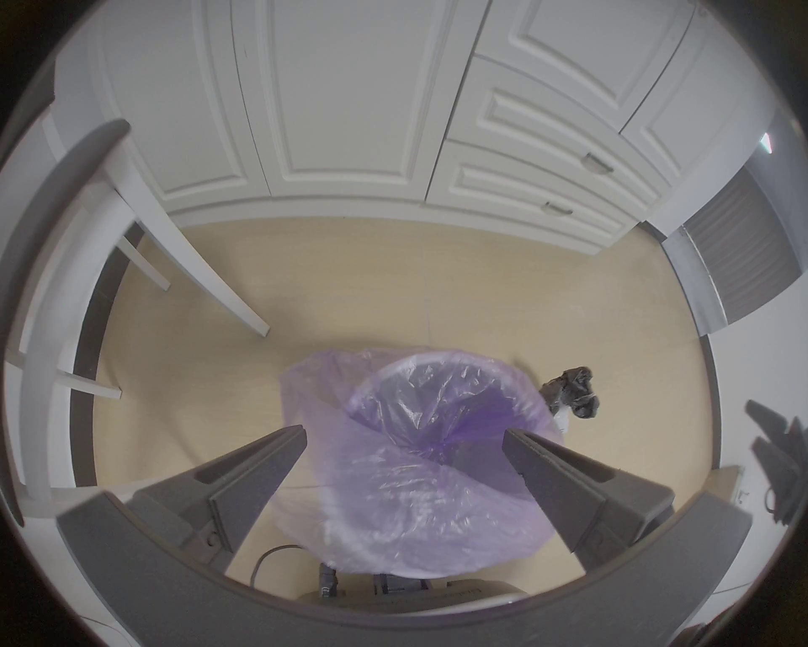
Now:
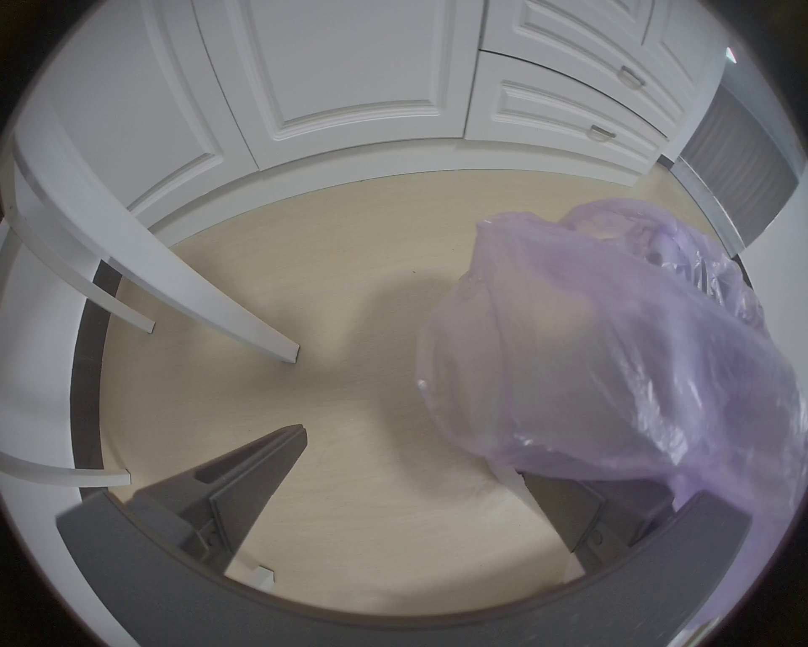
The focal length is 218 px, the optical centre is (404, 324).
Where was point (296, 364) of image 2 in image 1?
[265, 338]
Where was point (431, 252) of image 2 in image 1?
[370, 286]
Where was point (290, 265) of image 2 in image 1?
[277, 272]
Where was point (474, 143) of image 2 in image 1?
[433, 206]
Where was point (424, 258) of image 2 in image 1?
[364, 290]
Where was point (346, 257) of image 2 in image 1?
[314, 277]
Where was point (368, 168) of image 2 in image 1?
[350, 210]
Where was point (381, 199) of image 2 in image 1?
[352, 237]
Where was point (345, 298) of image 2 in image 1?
[305, 304]
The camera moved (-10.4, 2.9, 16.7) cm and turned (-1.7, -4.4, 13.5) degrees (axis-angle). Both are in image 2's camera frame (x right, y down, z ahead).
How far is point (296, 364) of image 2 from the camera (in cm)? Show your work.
Match in image 1: (265, 338)
Lens distortion: too large to triangulate
Estimated depth: about 27.5 cm
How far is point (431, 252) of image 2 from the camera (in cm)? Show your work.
Match in image 1: (370, 286)
Lens distortion: small
Without the rotation = (370, 286) rotated by (1.7, 4.4, -13.5) degrees = (378, 287)
Disparity in x = 378 - 431 = -53 px
Pixels from centre = 378 - 404 = -26 px
Depth = (focal length * move right - pixels from centre * move ahead) / disparity = (218 * (-10.4) - (-26) * 16.7) / (-53) = (-2267.2 - (-434.2)) / (-53) = -1833 / (-53) = 34.6 cm
